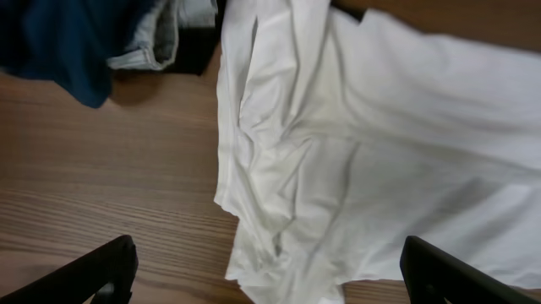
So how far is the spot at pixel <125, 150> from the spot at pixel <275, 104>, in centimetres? ~19.4 cm
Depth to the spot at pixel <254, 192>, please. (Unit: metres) ~0.354 m
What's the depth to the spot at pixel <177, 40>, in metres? ~0.259 m
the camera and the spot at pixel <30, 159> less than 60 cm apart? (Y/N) Y
